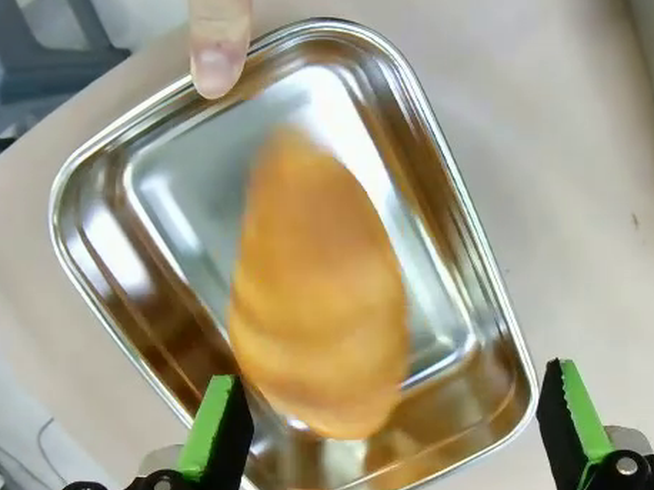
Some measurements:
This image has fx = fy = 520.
the spot at pixel [453, 7] depth value (inches) ... 7
the spot at pixel [272, 127] camera depth (inches) ... 8
nearer of the spot at pixel [286, 0] and the spot at pixel [57, 65] ... spot at pixel [286, 0]
the spot at pixel [461, 329] z-depth (inches) ... 9
the spot at pixel [280, 82] z distance from camera (inches) ... 7
camera range to the spot at pixel [169, 125] (inches) ... 7
3D dist the spot at pixel [461, 329] to the spot at pixel [280, 82] (inches) ... 5
